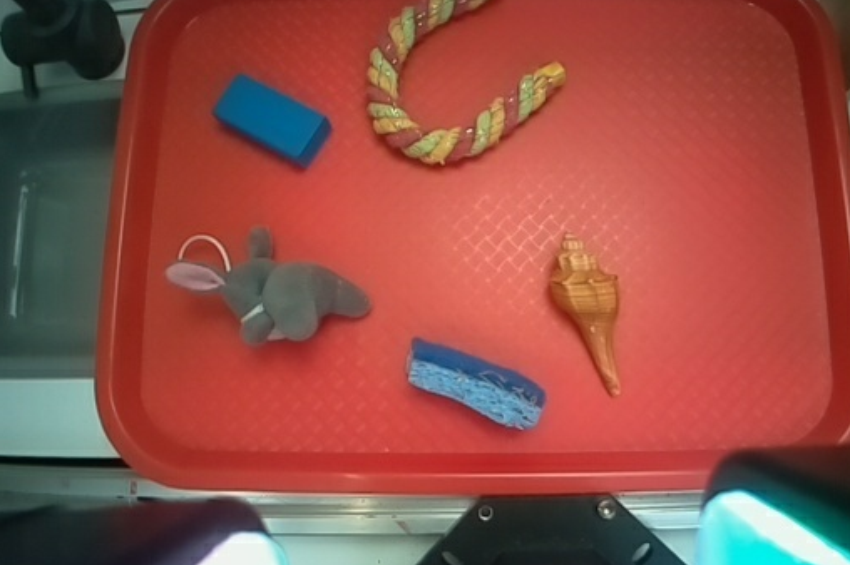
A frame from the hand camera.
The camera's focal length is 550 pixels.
The block at pixel column 271, row 117 is fixed in place; which horizontal direction should the ragged light blue sponge be shifted to reach it? -> left
Which vertical direction in the frame gets the ragged light blue sponge over to the block at pixel column 271, row 117? -> up
Considering only width, is the ragged light blue sponge narrow enough to pass between fingers opened to 40 mm? -> Yes
Getting the block at pixel column 271, row 117 to the shell means moving it which way on screen, right or left? -> right
If the robot picked up the grey plush mouse, would it need to carry it left or right to reach the shell? -> right
Is the block at pixel column 271, row 117 over 60 mm wide? -> No
